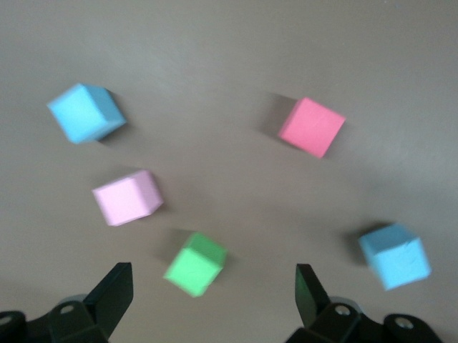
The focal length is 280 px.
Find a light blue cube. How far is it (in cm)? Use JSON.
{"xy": [84, 111], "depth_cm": 37.7}
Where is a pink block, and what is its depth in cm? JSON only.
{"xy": [312, 125], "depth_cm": 35.7}
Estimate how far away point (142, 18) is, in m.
0.401
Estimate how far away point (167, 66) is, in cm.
41.3
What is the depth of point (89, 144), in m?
0.449
